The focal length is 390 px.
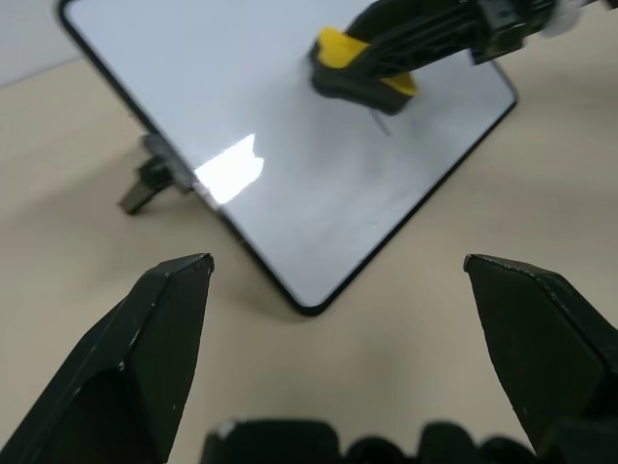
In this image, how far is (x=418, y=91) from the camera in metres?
0.27

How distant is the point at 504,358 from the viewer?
0.08 m

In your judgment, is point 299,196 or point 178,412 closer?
point 178,412

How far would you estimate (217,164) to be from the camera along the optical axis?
0.613ft

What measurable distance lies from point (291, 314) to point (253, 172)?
0.271ft

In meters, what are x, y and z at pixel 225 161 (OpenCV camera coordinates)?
(-0.041, -0.035, 0.189)

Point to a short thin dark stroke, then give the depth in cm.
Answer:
(382, 125), 24.4 cm

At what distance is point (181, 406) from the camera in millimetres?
78

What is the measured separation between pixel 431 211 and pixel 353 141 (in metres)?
0.07

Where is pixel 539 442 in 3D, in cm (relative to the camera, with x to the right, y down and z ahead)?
(4.3, 4.0, 7.1)

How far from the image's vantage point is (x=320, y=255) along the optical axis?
0.668 ft

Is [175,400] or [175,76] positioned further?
[175,76]

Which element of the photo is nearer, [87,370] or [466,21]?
[87,370]

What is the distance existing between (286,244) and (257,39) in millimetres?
118

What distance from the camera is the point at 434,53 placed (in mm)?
206

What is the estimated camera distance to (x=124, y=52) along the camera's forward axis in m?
0.18

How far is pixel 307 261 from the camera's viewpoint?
199mm

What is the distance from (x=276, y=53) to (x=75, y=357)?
0.20 metres
